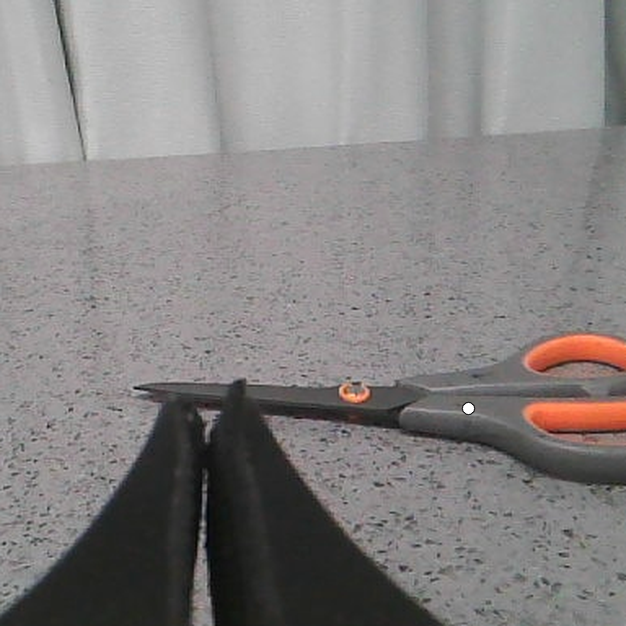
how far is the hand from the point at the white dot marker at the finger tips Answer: 7.0 in
